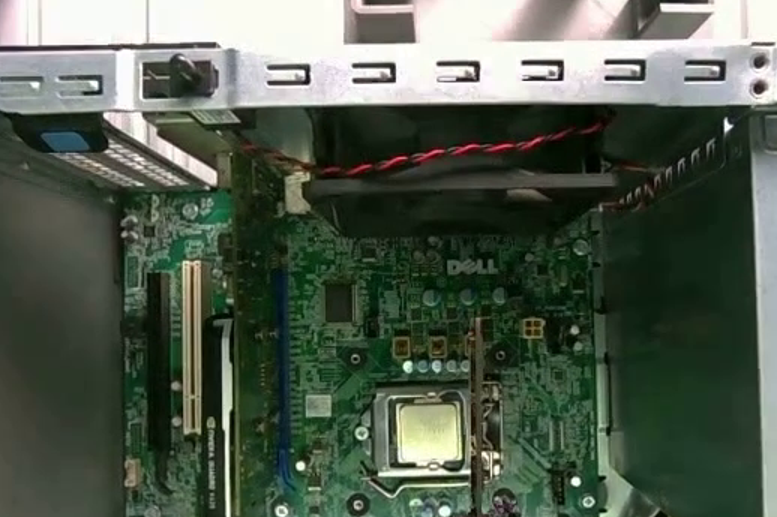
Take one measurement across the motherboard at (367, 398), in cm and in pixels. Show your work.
Actual size ≈ 24.3 cm
Endpoints: (125, 407), (594, 391)
Size in the image = √((594 - 125)² + (407 - 391)²) = 469 px
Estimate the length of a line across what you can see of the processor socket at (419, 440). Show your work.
Actual size ≈ 4.7 cm
Endpoints: (419, 385), (419, 477)
Size in the image = 477 - 385 = 92 px
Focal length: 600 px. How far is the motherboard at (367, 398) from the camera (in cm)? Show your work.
Depth = focal length · actual size / size in the image = 600 · 24.3 / 469 = 31.1 cm
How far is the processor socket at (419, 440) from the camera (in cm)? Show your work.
Depth = focal length · actual size / size in the image = 600 · 4.7 / 92 = 30.7 cm
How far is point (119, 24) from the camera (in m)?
0.325
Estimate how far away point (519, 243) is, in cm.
31.3
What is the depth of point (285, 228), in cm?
31.0
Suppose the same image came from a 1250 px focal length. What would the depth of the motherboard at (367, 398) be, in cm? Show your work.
Depth = focal length · actual size / size in the image = 1250 · 24.3 / 469 = 64.8 cm
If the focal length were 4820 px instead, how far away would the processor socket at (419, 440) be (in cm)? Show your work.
Depth = focal length · actual size / size in the image = 4820 · 4.7 / 92 = 246.2 cm
